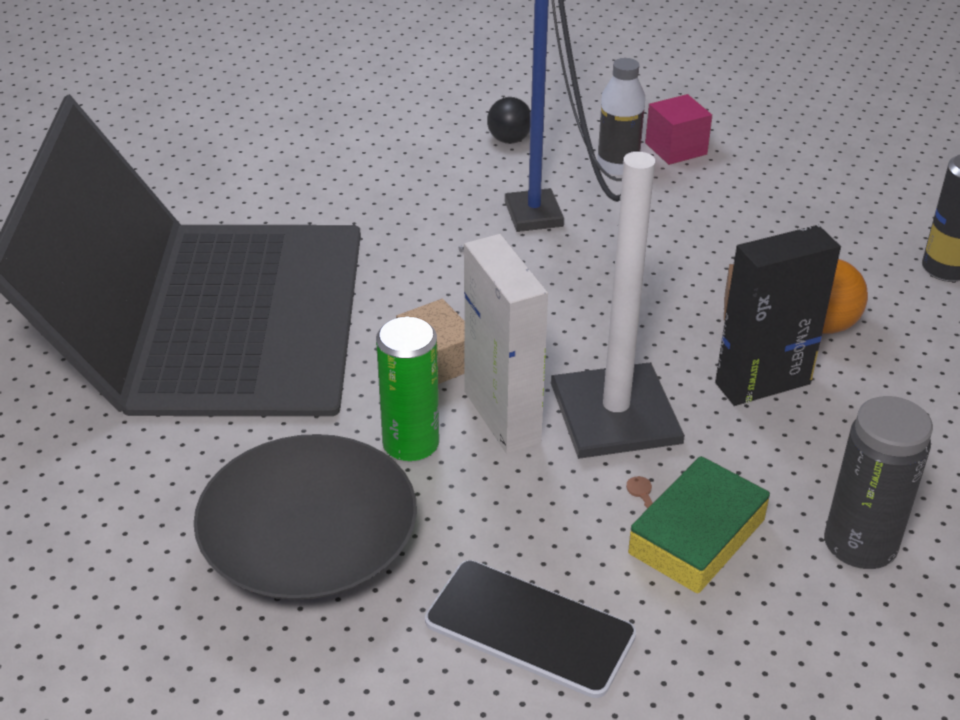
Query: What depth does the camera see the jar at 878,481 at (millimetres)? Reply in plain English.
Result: Its depth is about 1059 millimeters.
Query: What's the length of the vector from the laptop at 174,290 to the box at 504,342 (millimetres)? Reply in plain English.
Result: It's about 423 millimeters.
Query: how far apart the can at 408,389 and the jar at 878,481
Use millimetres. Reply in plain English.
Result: My estimate is 399 millimeters.
